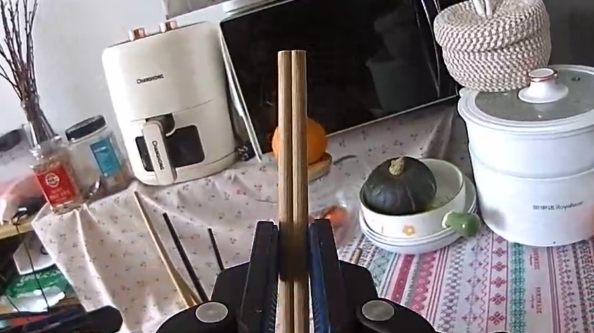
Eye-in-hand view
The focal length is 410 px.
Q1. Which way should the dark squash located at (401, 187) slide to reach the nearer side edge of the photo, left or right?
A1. right

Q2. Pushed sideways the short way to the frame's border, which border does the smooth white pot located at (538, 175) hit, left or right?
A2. right

